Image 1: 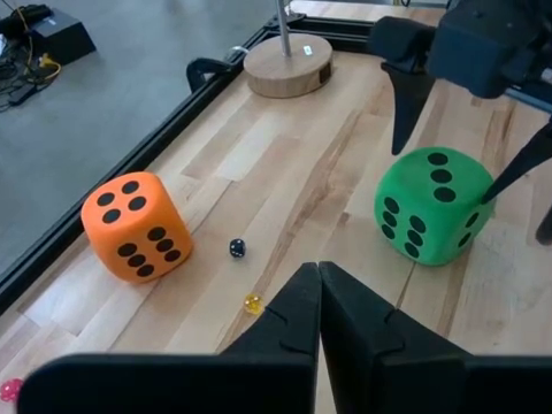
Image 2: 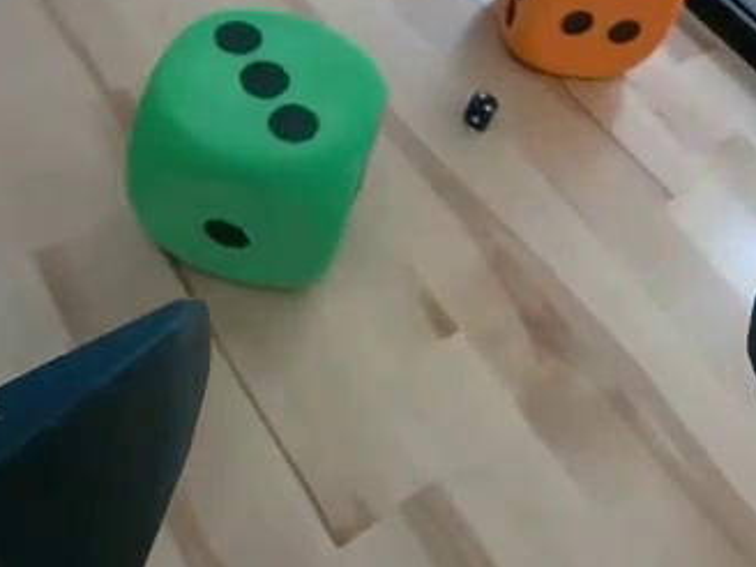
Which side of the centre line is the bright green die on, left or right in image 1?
Right

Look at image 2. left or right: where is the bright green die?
Left

